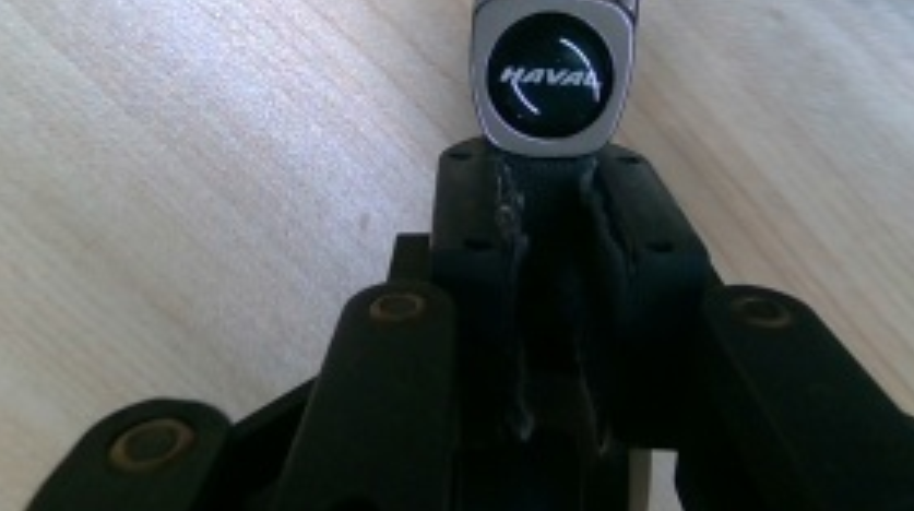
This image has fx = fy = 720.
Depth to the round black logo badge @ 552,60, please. The round black logo badge @ 552,60 is at a depth of 8.8 centimetres.
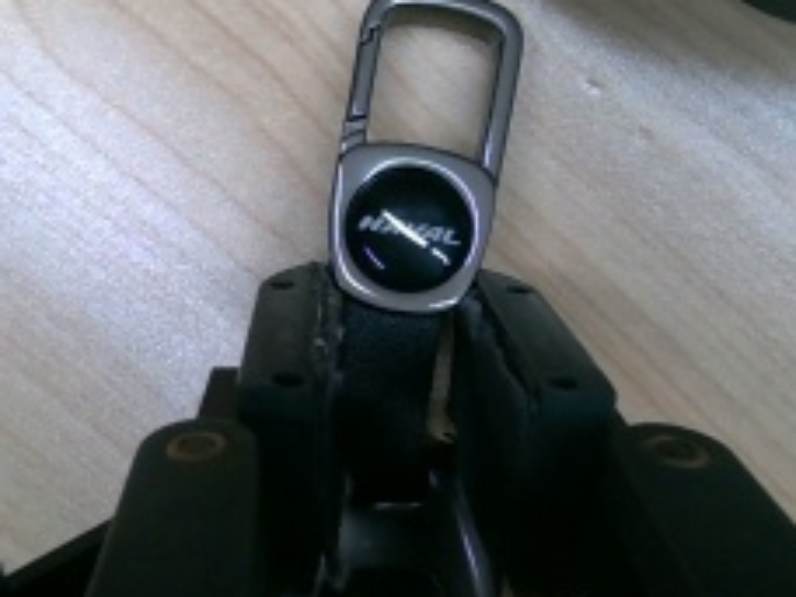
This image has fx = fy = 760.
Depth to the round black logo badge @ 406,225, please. The round black logo badge @ 406,225 is at a depth of 8.6 centimetres.
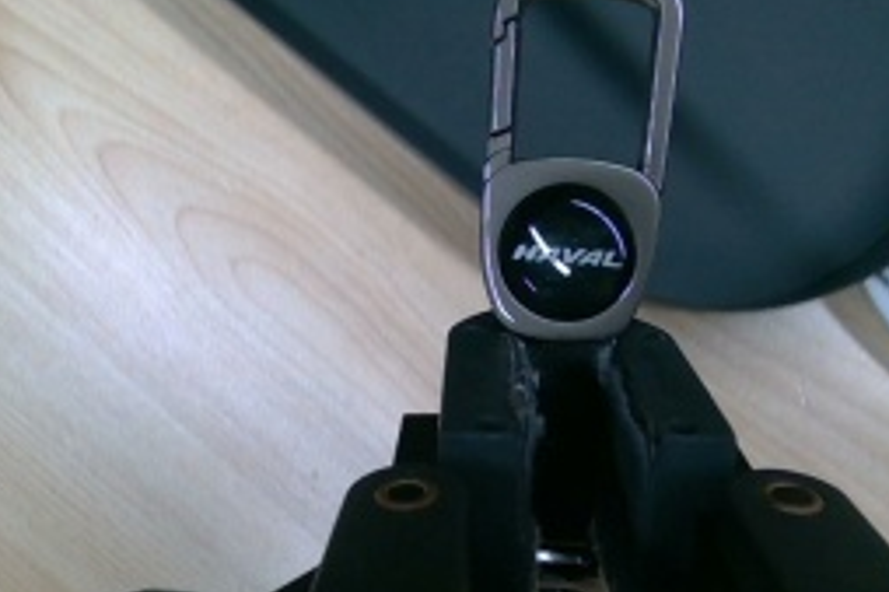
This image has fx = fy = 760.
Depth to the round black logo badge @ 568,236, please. The round black logo badge @ 568,236 is at a depth of 9.0 centimetres.
